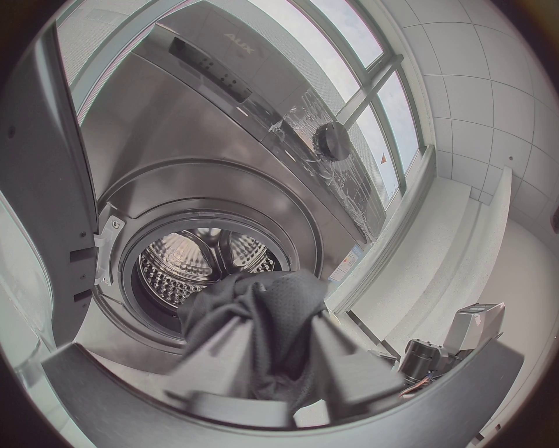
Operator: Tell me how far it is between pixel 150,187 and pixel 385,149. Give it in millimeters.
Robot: Roughly 1916 millimeters
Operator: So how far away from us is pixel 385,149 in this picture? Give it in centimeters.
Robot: Roughly 132.1 centimeters
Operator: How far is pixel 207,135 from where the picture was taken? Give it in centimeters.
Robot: Roughly 14.6 centimeters
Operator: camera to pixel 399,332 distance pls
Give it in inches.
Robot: Roughly 56.5 inches
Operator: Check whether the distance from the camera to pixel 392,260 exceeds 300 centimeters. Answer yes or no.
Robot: No
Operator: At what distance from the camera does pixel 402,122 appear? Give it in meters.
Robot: Roughly 1.228 meters
